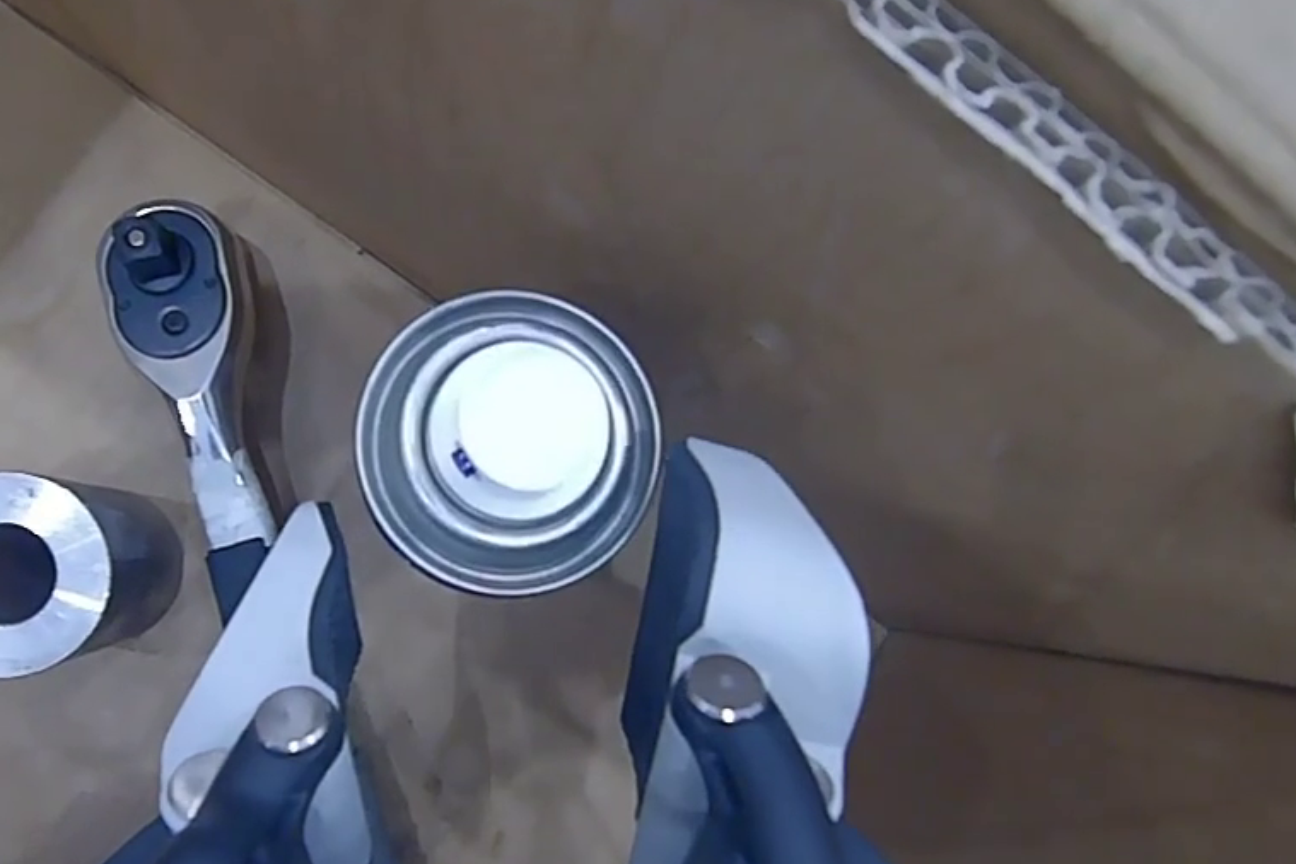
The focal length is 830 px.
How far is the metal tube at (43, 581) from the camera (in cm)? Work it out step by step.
True size ≈ 3.8 cm
Edge pixels: (4, 472), (72, 658)
Apparent size = √((72 - 4)² + (658 - 472)²) = 198 px
Distance from the camera = focal length · true size / apparent size = 830 · 3.8 / 198 = 15.9 cm
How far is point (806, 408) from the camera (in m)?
0.14
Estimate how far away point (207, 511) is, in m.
0.19
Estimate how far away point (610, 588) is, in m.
0.22
